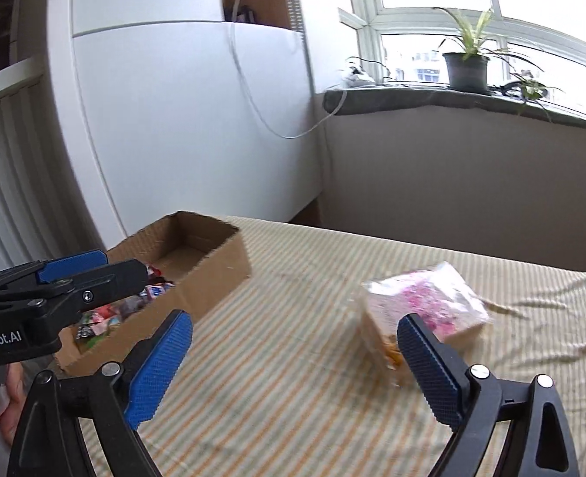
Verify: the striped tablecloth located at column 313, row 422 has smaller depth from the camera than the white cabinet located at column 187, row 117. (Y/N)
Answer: Y
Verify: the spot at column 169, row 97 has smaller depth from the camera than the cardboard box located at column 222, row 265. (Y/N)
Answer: N
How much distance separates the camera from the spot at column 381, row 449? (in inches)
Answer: approx. 5.3 in
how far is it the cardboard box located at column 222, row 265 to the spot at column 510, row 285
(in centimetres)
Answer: approx. 33.4 cm
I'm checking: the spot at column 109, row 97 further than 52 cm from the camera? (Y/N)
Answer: N
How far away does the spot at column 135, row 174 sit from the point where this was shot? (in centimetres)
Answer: approx. 34.3 cm
